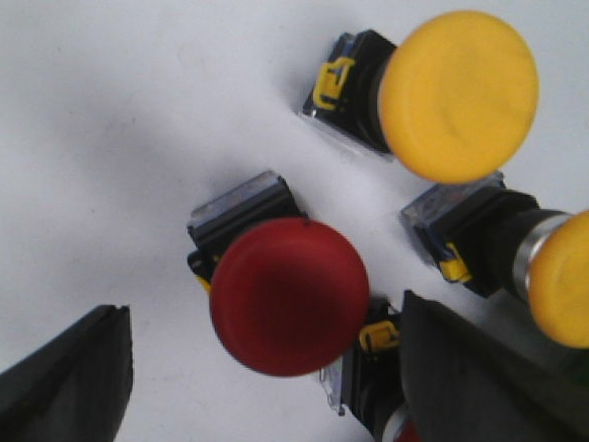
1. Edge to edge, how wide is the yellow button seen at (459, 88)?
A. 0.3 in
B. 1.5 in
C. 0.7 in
B. 1.5 in
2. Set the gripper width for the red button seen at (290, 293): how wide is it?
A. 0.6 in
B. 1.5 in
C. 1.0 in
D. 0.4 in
B. 1.5 in
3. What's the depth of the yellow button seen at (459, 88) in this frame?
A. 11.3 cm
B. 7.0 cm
A. 11.3 cm
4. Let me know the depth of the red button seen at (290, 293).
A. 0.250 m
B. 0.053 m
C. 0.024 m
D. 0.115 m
D. 0.115 m
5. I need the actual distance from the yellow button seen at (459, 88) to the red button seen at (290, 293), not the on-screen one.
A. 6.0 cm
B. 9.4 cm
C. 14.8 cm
A. 6.0 cm
